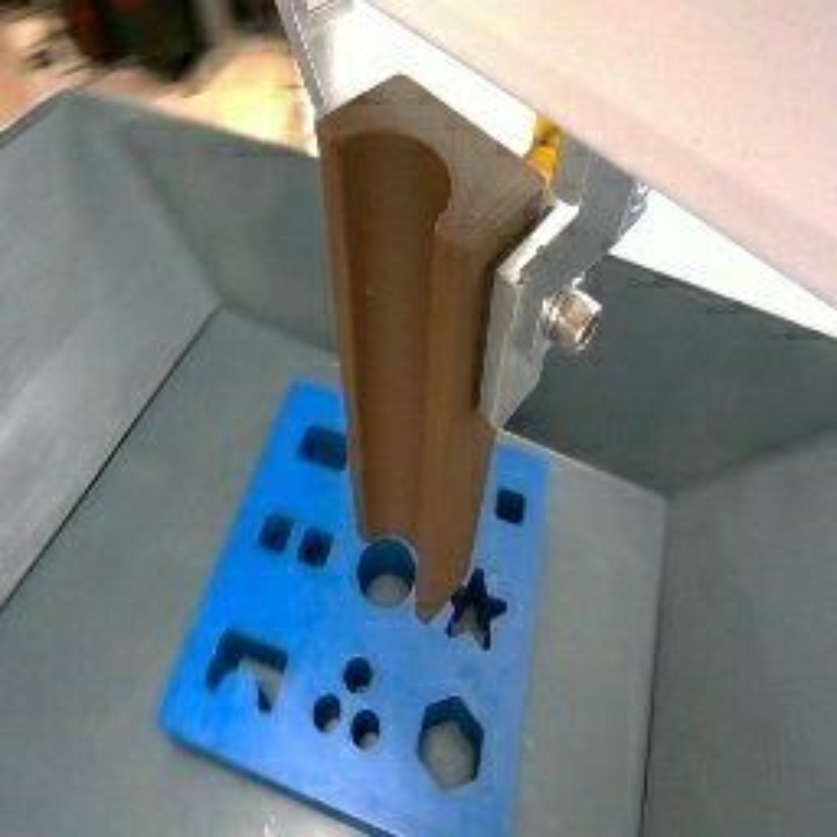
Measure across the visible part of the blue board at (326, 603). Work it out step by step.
Real span ≈ 22.6 cm
Opposite edges: (218, 571), (528, 664)
Apparent span = √((528 − 218)² + (664 − 571)²) = 324 px
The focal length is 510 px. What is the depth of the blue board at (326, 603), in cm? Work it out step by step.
Distance from the camera = focal length × real span / apparent span = 510 × 22.6 / 324 = 35.6 cm
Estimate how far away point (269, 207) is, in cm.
49.1
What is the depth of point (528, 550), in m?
0.383
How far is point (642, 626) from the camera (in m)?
0.406
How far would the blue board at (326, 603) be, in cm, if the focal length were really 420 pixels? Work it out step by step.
Distance from the camera = focal length × real span / apparent span = 420 × 22.6 / 324 = 29.3 cm
